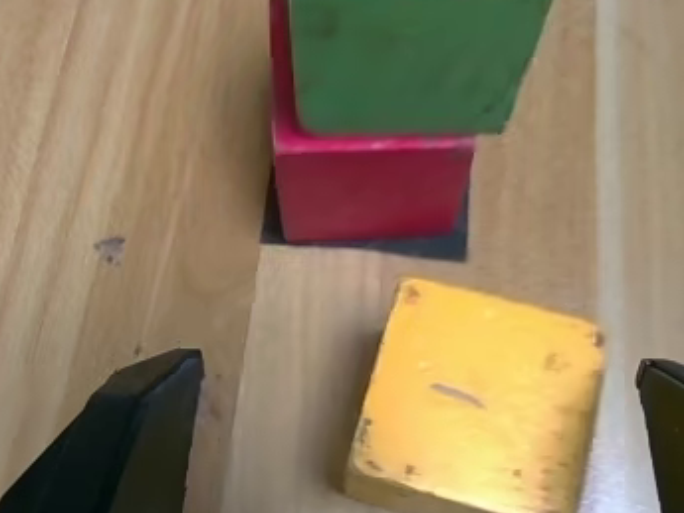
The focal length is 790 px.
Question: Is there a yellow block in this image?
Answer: yep

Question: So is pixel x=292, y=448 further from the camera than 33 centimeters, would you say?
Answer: nope

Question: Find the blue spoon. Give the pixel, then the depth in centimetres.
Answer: not in this picture

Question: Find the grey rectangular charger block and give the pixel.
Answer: not in the image

